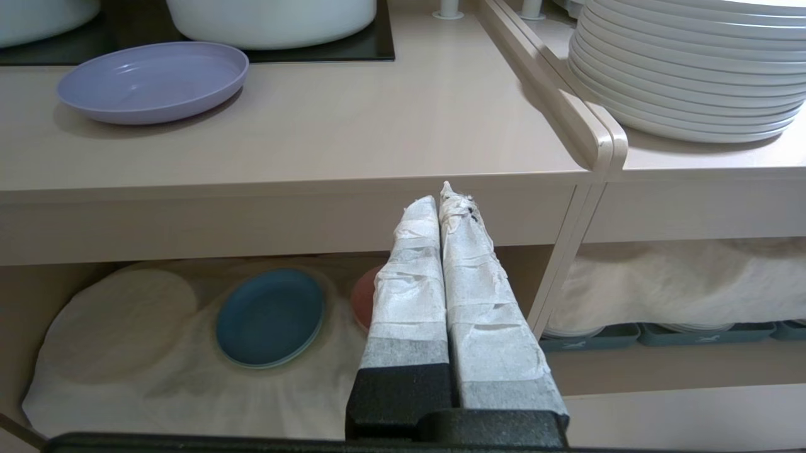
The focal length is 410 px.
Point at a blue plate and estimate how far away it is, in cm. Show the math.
Position in the image: (270, 318)
Edges: (223, 352), (318, 283)
Size in pixels = √((318 - 223)² + (352 - 283)²) = 117 px
Real size ≈ 19.3 cm
Distance from the camera = focal length · real size / size in pixels = 410 · 19.3 / 117 = 67.6 cm
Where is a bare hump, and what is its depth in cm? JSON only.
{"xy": [120, 324], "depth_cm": 71.4}
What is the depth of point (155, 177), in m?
0.344
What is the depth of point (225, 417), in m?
0.658
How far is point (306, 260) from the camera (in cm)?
80.8
